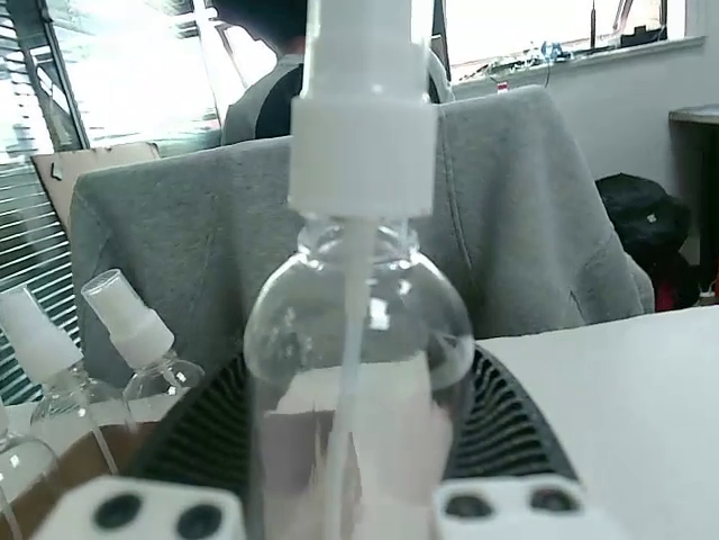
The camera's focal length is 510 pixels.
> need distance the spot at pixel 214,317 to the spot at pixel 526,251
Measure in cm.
29.6 centimeters
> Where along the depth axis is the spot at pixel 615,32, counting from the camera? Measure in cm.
237.0 centimeters
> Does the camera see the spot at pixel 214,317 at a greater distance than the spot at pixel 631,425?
Yes
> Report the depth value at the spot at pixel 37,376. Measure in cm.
23.1 centimeters
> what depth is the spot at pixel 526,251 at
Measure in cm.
45.1 centimeters
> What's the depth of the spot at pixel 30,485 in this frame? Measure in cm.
21.6 centimeters
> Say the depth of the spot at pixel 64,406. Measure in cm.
23.4 centimeters
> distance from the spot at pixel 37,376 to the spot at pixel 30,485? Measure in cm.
4.7 centimeters
